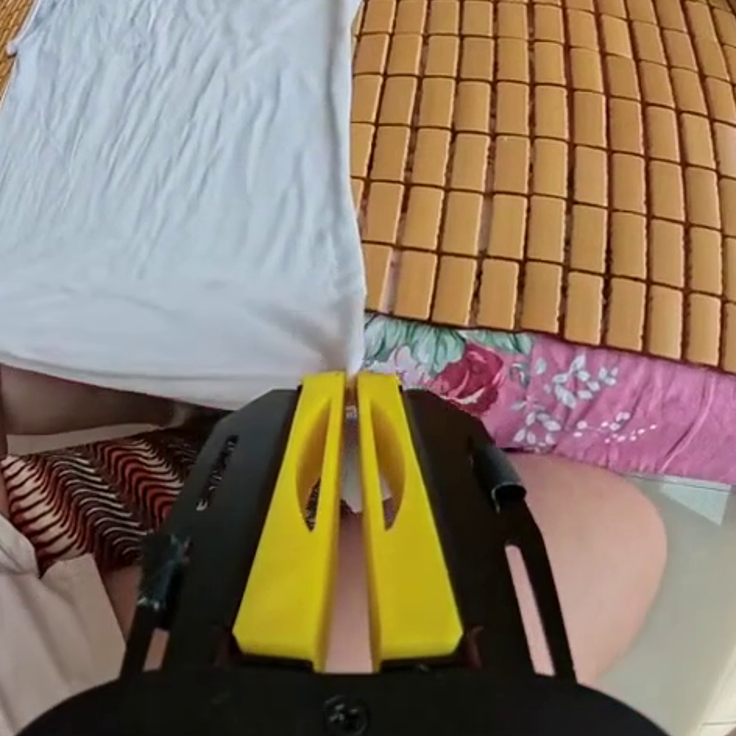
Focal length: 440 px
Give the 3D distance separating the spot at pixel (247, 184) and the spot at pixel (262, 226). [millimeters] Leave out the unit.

35

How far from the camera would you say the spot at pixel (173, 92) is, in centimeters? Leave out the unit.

29.1

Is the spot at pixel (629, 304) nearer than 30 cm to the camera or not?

yes

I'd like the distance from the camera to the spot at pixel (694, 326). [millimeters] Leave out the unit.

205

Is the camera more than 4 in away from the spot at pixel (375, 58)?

yes

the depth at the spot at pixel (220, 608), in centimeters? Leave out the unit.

6.0

